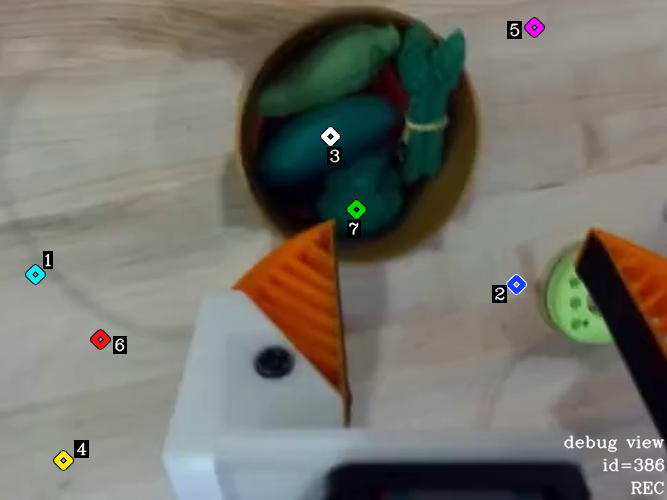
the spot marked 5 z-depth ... 392 mm
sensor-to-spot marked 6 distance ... 375 mm
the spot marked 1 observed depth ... 363 mm
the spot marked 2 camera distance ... 420 mm
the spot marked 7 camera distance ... 313 mm
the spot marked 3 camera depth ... 299 mm
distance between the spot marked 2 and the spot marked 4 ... 381 mm
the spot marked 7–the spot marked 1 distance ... 236 mm
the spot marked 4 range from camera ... 381 mm
